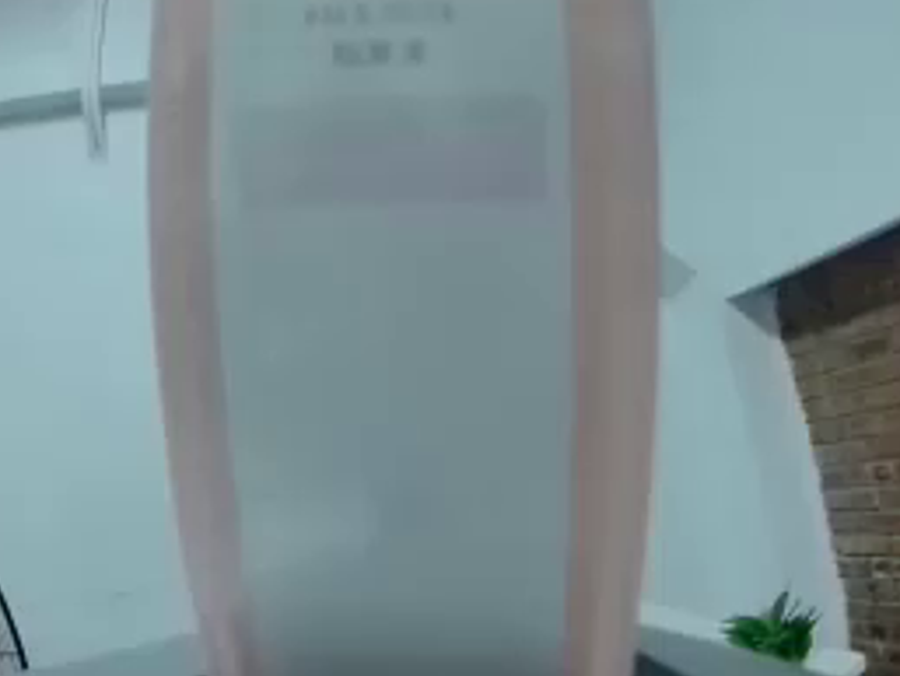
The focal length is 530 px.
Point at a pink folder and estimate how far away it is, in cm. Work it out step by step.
Position in the image: (393, 628)
Edges: (169, 460), (653, 460)
Size in the image = 653 - 169 = 484 px
Physical size ~ 5.3 cm
Distance = focal length * physical size / size in the image = 530 * 5.3 / 484 = 5.8 cm
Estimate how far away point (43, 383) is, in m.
0.89
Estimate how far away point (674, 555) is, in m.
1.19
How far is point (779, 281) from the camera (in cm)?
112.7
